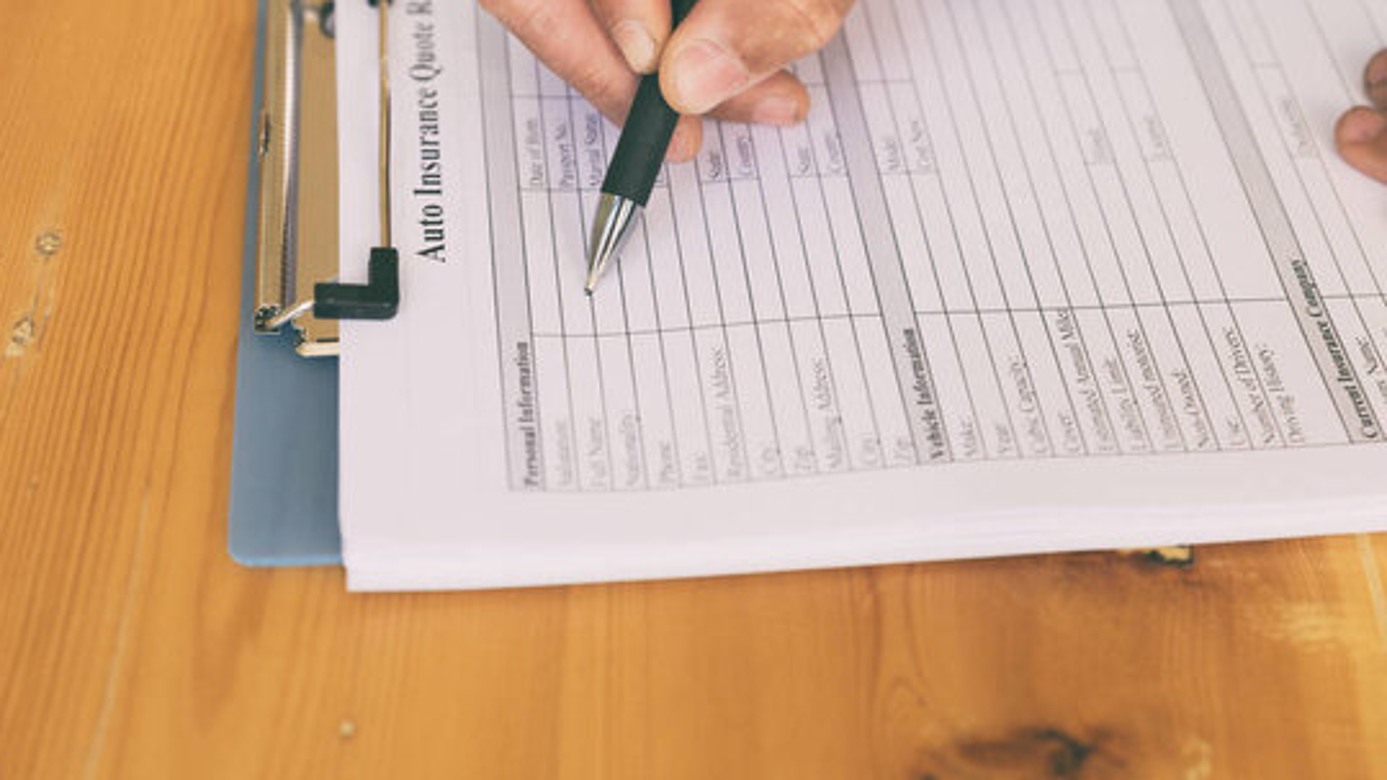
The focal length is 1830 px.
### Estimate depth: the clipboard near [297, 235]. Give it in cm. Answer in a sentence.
Measured from the camera, the clipboard near [297, 235] is 49.9 cm away.

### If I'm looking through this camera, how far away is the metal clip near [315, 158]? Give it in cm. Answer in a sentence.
From where the picture was taken, the metal clip near [315, 158] is about 51.5 cm away.

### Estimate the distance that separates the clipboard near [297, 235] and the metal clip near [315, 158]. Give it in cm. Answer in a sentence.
The metal clip near [315, 158] lies at a distance from the clipboard near [297, 235] of about 2.7 cm.

